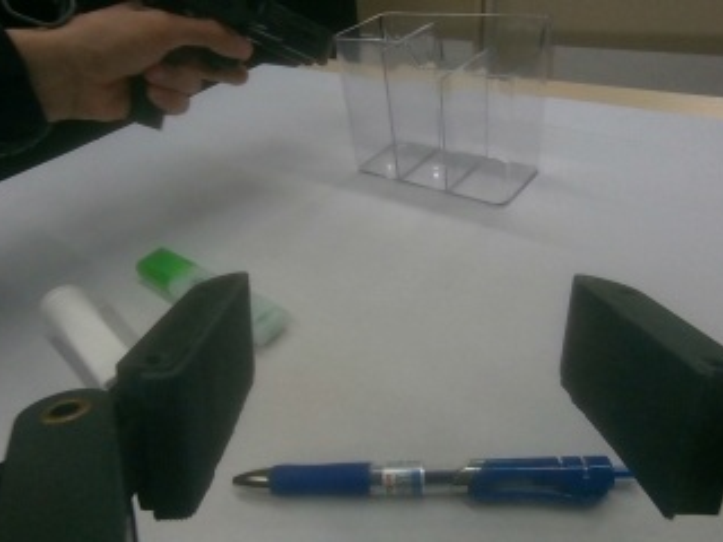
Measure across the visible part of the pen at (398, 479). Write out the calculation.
Real size ≈ 13.9 cm
Opposite edges: (233, 479), (615, 479)
Apparent size = 615 − 233 = 382 px
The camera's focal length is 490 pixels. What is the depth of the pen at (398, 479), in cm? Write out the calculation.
Distance = focal length × real size ÷ apparent size = 490 × 13.9 ÷ 382 = 17.8 cm
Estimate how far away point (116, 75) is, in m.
0.327
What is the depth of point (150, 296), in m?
0.302
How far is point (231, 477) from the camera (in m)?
0.200
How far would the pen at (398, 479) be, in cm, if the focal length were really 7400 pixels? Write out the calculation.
Distance = focal length × real size ÷ apparent size = 7400 × 13.9 ÷ 382 = 269.3 cm
